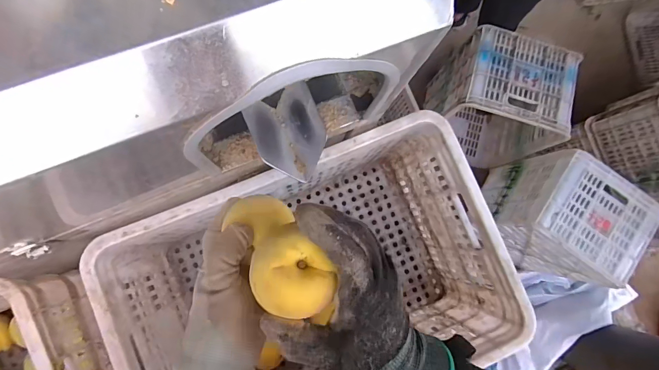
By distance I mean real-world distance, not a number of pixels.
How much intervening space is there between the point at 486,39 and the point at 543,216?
570 mm

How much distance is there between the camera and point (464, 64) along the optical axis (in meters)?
1.22

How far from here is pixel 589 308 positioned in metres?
1.51

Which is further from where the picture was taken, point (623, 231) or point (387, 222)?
point (623, 231)

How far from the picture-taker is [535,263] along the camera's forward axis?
4.564 feet

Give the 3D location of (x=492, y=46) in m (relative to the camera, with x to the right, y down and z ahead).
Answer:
(0.500, -0.427, 1.139)

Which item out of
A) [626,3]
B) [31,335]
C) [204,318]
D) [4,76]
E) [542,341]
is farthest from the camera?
[626,3]

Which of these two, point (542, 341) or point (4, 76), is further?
point (542, 341)

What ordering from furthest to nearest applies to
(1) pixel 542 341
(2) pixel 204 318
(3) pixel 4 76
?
(1) pixel 542 341 > (2) pixel 204 318 > (3) pixel 4 76

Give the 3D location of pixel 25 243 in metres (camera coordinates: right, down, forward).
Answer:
(-0.315, 0.061, 0.385)

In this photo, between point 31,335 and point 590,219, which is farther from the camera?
point 590,219

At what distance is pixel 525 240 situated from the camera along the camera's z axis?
123.2 centimetres

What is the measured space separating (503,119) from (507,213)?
50.8cm

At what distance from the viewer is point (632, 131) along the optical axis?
129.7cm

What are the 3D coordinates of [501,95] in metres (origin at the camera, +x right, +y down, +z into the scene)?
(0.526, -0.273, 1.130)

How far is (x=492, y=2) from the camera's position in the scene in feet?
3.77

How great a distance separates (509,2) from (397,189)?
736 mm

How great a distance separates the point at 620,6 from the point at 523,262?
1435mm

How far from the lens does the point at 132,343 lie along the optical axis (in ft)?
1.61

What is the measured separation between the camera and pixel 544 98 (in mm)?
1160

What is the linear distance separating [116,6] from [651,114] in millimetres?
1554

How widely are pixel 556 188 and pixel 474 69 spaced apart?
438mm

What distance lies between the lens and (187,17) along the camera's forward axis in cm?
21.7
